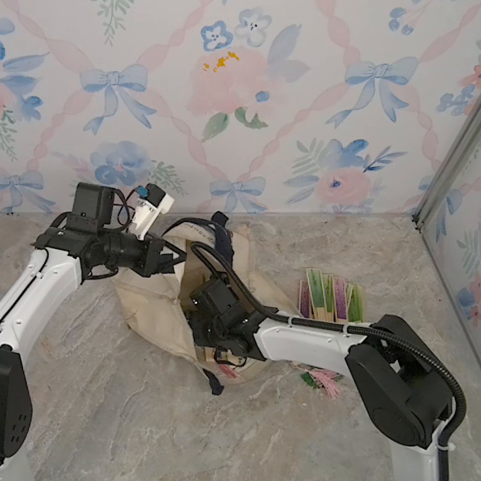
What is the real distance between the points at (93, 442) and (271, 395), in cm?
35.8
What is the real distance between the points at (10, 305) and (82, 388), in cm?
44.9
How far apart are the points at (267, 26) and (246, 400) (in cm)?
73.8
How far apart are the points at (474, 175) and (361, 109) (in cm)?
31.1
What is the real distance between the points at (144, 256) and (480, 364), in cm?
80.9
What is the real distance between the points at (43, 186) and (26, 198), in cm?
6.6
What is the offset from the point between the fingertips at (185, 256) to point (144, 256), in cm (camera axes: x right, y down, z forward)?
-6.7, 0.2, -8.3
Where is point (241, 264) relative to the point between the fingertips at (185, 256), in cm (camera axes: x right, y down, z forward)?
11.2, 1.4, 7.5
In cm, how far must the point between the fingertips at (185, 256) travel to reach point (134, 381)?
29.6
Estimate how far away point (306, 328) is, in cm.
63.5
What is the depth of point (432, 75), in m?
0.970
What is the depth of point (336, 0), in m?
0.865
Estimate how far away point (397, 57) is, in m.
0.946
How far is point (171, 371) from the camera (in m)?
0.958
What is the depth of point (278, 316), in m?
0.695
